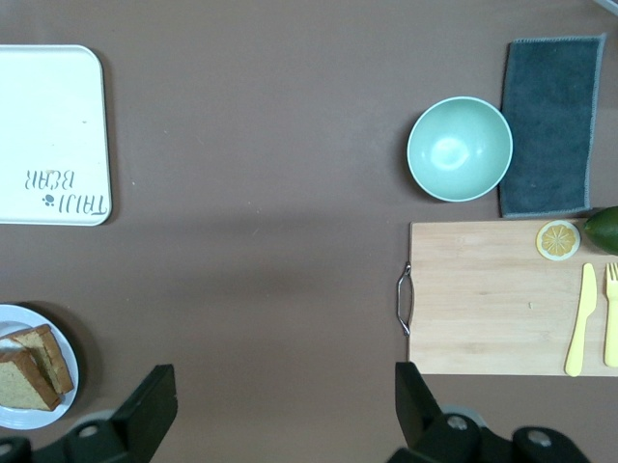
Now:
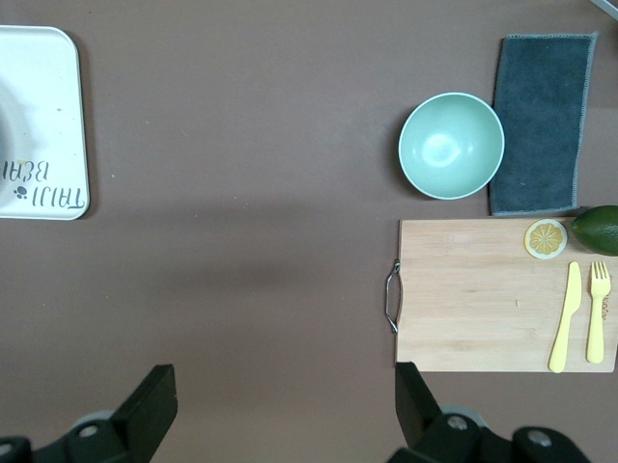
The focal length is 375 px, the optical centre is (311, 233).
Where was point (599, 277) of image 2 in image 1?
[614, 278]
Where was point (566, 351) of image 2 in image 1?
[582, 354]
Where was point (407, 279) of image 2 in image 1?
[419, 281]
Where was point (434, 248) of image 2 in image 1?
[444, 250]
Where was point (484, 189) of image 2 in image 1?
[494, 191]
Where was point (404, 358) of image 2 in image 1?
[416, 360]
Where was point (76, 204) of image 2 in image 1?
[99, 211]
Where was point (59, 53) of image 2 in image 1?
[85, 69]
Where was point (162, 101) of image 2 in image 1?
[180, 111]
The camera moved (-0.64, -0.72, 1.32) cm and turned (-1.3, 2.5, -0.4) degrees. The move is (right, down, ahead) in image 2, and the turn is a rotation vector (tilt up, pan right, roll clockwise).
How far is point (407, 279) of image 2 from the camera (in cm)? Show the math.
In image 1: (419, 281)
Lens distortion: small
Corrected for the turn = (419, 281) rotated by (1.3, -2.5, 0.4) degrees = (401, 273)
Disparity in x = 401 - 407 = -6 px, too small to triangulate
Depth ≈ 54.4 cm
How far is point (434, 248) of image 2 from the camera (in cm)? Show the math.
In image 1: (444, 250)
Lens distortion: small
Corrected for the turn = (444, 250) rotated by (1.3, -2.5, 0.4) degrees = (426, 242)
Disparity in x = 426 - 434 = -8 px, too small to triangulate
Depth ≈ 53.5 cm
